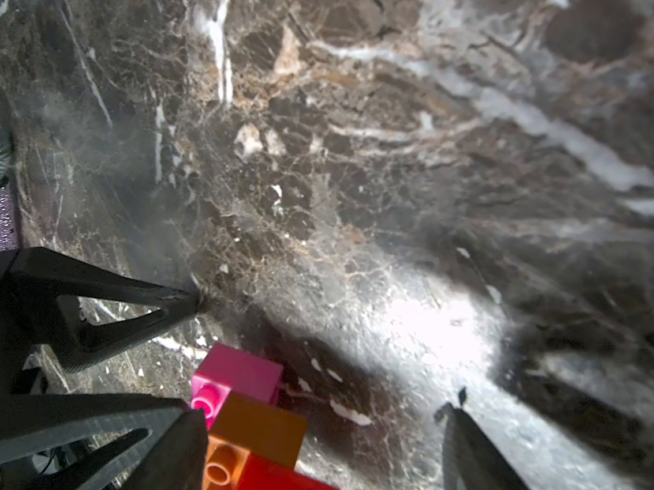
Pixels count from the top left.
what sideways move puts the gripper in line with the pink brick at (230, 371)? Reply in plain English.
Taken left-right from the claw, the pink brick at (230, 371) is located 3.7 centimeters to the left.
How far must you still advance to be level with the pink brick at (230, 371)? Reply in plain English.
Counting only the direction the gripper points, the pink brick at (230, 371) is ahead of the jaw tips by 5.0 centimeters.
